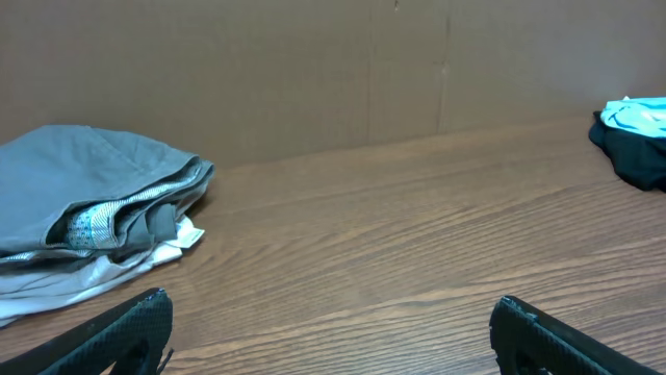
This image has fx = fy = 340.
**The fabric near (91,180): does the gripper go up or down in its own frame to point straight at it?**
For pointing at the fabric near (91,180), the required vertical shift in the gripper's frame is down.

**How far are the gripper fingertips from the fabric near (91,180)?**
The gap between the jaw tips and the fabric near (91,180) is about 43.3cm.

